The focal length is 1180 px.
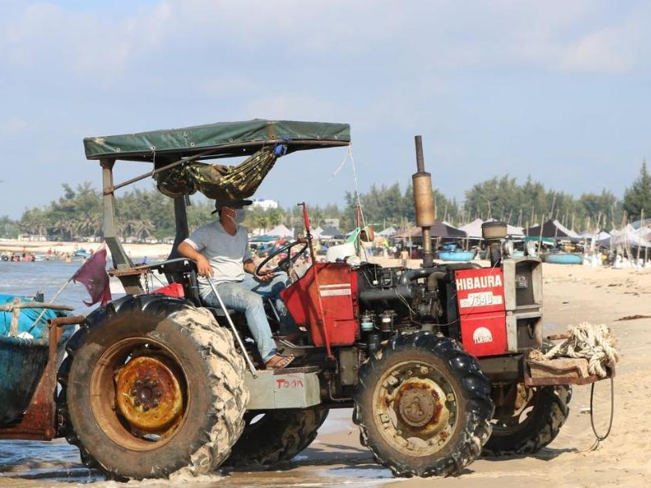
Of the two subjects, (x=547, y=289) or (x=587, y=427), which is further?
(x=547, y=289)

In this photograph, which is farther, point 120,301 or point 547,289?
point 547,289

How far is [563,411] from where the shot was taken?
350 inches

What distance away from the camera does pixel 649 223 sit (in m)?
72.1

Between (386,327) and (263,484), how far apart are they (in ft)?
4.69

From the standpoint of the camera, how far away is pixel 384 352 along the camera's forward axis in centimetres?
801

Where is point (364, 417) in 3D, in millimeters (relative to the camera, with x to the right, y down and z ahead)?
(265, 1179, 8006)

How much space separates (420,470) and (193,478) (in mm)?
1591

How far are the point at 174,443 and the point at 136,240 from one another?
3299cm

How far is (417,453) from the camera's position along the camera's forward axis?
7.93 metres

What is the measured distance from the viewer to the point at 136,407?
8.51m

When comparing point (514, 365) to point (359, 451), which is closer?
point (514, 365)

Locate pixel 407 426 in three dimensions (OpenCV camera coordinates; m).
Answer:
(0.56, 1.24, 8.03)

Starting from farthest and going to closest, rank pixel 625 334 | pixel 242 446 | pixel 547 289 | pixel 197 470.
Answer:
pixel 547 289, pixel 625 334, pixel 242 446, pixel 197 470

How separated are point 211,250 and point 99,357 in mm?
1131

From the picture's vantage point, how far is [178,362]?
8.22 metres

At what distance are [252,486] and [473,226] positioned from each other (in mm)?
59438

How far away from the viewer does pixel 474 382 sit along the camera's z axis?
777 cm

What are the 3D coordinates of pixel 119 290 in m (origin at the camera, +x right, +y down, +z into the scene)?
(-6.52, 1.46, 37.03)

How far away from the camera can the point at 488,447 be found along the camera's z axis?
9156 millimetres

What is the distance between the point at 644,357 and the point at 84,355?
9.37 meters

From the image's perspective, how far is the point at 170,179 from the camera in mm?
8621

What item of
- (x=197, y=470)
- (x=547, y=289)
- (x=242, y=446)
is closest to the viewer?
(x=197, y=470)
